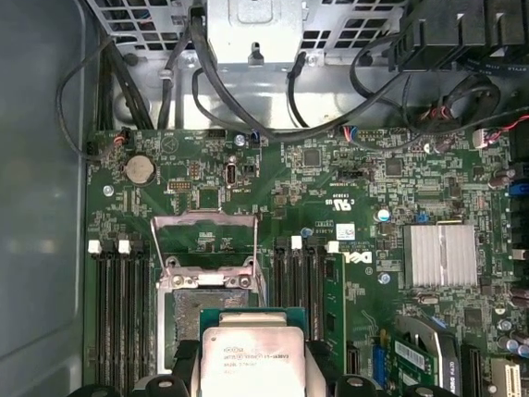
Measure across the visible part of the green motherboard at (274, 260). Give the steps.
Real size ≈ 29.7 cm
Edge pixels: (86, 260), (510, 260)
Size in the image = 510 - 86 = 424 px
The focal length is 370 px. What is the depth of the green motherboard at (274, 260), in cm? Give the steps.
Depth = focal length × real size / size in the image = 370 × 29.7 / 424 = 25.9 cm
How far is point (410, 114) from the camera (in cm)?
26.6
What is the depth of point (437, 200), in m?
0.26
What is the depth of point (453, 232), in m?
0.25
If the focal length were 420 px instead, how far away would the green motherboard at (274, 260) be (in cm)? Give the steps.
Depth = focal length × real size / size in the image = 420 × 29.7 / 424 = 29.4 cm
